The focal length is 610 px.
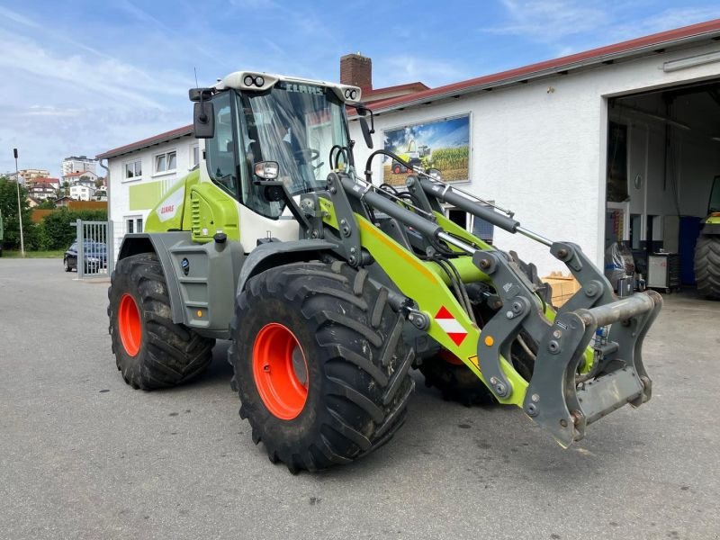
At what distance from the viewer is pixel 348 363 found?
3.41 meters

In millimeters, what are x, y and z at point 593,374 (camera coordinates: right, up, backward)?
(1430, -642, -3721)

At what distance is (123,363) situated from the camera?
594 cm

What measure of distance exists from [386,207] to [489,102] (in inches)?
360

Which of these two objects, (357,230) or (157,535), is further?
(357,230)

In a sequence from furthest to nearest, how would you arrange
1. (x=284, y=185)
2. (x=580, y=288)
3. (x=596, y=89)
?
1. (x=596, y=89)
2. (x=284, y=185)
3. (x=580, y=288)

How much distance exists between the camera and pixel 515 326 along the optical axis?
3.39 meters

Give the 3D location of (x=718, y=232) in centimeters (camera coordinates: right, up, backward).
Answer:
(706, 74, -1196)

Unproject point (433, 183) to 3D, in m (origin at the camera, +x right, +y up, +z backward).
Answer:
(0.61, 0.72, -5.05)

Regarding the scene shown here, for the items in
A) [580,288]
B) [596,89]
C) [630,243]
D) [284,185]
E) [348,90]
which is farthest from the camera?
[630,243]

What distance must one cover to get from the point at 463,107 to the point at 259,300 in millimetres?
10032

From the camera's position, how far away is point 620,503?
11.1 feet

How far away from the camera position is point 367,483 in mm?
3633

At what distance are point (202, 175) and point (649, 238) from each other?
503 inches

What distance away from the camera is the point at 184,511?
3.32 meters

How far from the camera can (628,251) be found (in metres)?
13.3

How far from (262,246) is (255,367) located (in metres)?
0.86

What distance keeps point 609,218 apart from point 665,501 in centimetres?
1071

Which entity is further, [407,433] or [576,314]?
[407,433]

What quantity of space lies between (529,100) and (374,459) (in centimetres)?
943

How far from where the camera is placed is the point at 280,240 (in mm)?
4770

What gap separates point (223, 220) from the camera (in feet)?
16.1
